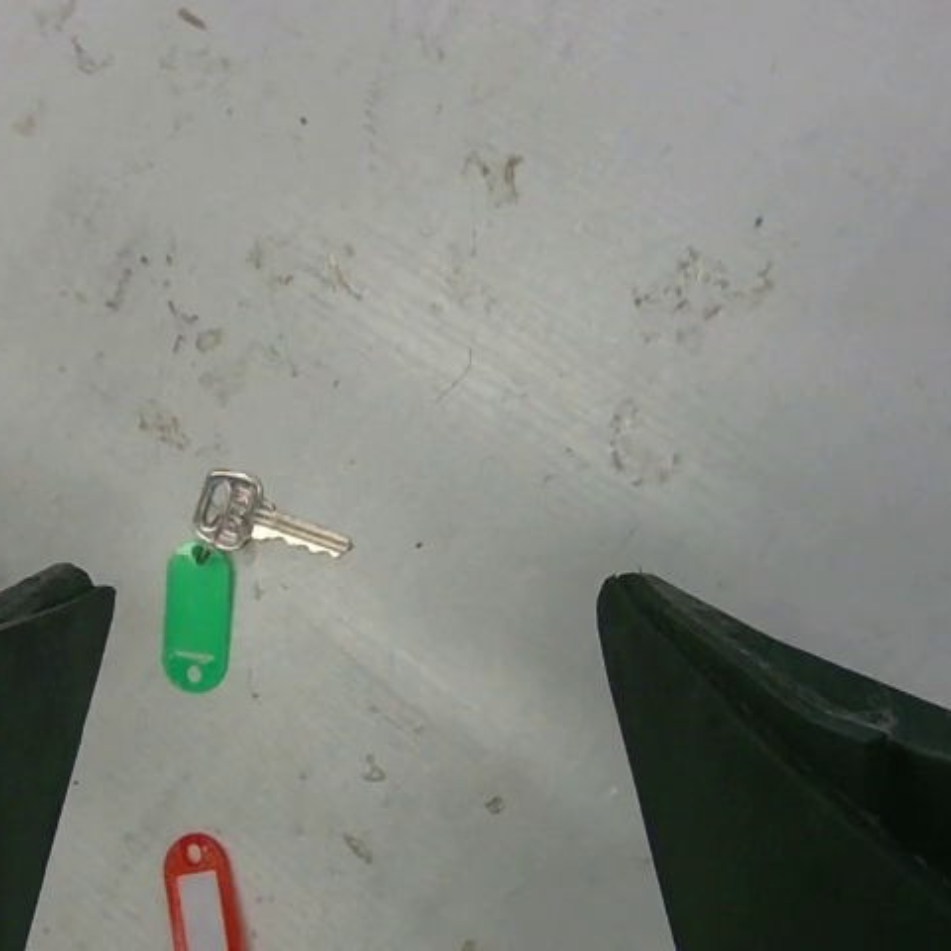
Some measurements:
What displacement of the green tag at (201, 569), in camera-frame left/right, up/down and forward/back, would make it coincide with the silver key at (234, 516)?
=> 11 mm right, then 17 mm up, then 1 mm back.
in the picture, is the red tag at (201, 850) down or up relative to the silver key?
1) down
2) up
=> 1
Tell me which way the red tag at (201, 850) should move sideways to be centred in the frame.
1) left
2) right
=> 2
